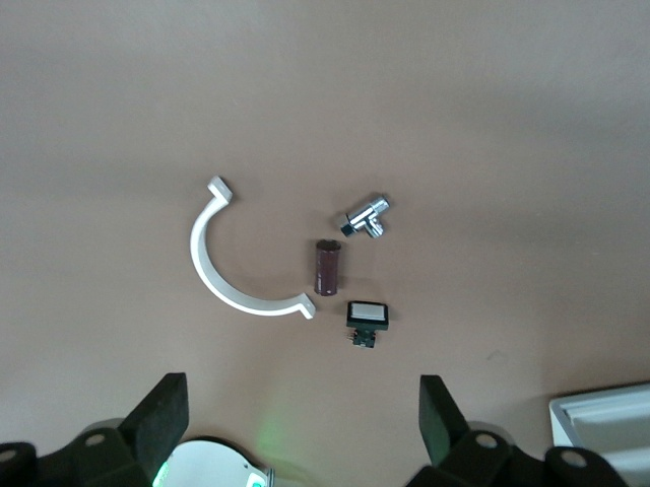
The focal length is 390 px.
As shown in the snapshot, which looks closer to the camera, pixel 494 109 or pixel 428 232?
pixel 494 109

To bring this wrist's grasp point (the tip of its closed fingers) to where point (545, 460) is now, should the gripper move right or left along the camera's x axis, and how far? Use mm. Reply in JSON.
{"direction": "right", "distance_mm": 67}

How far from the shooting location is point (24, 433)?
67.2 cm

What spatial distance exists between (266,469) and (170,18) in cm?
66.1

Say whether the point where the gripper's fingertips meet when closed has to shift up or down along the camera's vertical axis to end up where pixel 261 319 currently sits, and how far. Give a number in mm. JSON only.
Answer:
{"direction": "down", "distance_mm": 32}

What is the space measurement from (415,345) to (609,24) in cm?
39.0

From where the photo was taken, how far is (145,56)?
0.386m

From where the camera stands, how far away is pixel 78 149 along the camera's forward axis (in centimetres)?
43.5

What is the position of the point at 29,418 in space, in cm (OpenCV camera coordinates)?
(-49.8, 28.5, 65.3)

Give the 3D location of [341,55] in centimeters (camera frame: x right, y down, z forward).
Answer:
(1.3, -18.2, 37.1)

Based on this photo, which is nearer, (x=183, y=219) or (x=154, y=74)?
(x=154, y=74)

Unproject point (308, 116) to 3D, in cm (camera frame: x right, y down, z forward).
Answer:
(-2.0, -13.4, 39.9)

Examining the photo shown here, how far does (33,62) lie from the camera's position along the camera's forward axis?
39.7cm

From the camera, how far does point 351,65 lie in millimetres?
374

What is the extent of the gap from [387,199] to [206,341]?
31.7cm

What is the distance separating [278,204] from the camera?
0.444m

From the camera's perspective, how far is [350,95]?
386 millimetres

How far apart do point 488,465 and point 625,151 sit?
416mm

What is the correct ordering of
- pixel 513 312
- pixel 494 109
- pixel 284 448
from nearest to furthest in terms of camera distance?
pixel 494 109
pixel 513 312
pixel 284 448

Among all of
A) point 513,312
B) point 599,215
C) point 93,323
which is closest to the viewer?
point 599,215

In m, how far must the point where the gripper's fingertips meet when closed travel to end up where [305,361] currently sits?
0.394

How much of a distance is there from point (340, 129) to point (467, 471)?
1.163ft

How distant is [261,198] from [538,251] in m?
0.319

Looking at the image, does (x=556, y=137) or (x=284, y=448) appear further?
(x=284, y=448)

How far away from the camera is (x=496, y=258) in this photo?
451 mm

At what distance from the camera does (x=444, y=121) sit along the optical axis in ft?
1.278

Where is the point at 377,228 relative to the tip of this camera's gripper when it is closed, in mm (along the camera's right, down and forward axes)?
(64, -83, 263)
